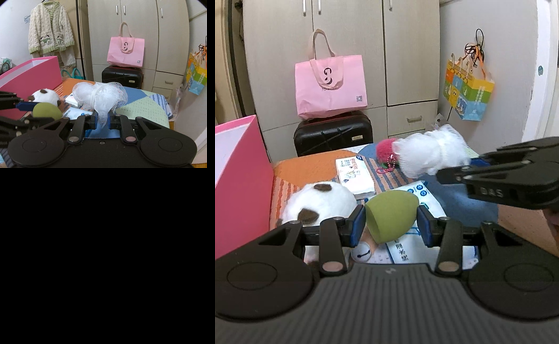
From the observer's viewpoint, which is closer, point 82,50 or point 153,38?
point 153,38

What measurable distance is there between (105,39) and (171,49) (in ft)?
2.184

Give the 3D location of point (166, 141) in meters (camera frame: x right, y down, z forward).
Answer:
(0.042, 0.033, 0.045)

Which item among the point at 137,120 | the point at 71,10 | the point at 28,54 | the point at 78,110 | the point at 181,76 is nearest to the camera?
the point at 137,120

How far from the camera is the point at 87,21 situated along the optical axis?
1039mm

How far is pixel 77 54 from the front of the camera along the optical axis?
121.4 centimetres

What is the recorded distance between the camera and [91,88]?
0.147m

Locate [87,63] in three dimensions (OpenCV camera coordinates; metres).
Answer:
(-0.191, -0.361, 1.272)

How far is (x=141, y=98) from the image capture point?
26.1cm

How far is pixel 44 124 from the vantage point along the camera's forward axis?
11.0 centimetres

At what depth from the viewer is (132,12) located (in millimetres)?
637

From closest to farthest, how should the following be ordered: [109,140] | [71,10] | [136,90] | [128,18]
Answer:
[109,140] → [136,90] → [128,18] → [71,10]

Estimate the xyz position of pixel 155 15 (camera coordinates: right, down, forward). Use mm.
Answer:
(484, -666, 572)

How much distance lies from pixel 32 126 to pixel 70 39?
1122 mm

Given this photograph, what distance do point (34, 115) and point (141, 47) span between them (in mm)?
819

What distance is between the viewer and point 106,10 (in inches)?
27.86

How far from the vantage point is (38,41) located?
28.28 inches

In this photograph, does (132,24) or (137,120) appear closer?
(137,120)

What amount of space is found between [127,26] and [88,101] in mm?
882

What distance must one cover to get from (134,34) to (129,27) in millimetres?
81

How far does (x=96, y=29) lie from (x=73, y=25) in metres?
0.387

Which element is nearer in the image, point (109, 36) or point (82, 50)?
point (109, 36)

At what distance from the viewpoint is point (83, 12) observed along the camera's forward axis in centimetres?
92.9
